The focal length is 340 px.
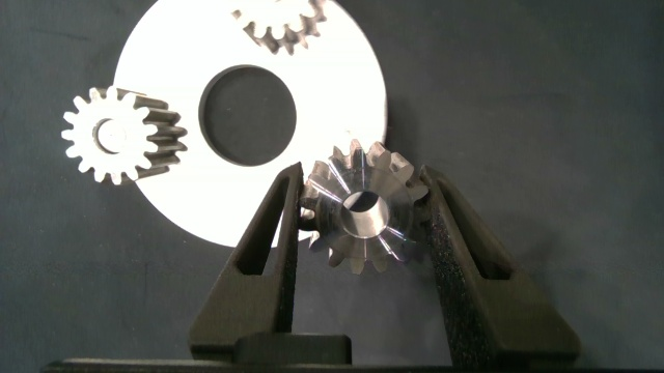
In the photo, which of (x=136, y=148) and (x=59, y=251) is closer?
(x=136, y=148)

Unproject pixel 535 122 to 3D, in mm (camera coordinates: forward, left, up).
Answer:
(179, -109, 34)

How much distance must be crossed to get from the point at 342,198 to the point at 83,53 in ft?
0.543

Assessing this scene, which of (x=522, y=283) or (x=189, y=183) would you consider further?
(x=189, y=183)

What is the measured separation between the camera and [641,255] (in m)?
0.189

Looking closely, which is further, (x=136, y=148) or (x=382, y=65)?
(x=382, y=65)

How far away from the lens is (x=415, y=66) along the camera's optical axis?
0.572 ft

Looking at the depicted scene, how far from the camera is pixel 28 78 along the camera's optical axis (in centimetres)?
17.4

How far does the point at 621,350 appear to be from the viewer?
7.76 inches

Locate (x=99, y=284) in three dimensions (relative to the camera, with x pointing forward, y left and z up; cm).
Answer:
(19.0, 13.2, -5.6)

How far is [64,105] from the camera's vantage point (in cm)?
17.6

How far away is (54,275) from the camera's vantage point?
189mm

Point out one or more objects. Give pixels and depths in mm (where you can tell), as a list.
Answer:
- larger gear [366, 207]
- round plate [343, 93]: 171 mm

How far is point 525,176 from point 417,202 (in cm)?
10.8

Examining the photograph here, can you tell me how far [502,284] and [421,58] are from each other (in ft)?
0.434

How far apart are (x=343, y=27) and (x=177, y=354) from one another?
0.670 ft

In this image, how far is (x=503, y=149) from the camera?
181 millimetres

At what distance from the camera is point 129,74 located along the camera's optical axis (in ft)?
0.546
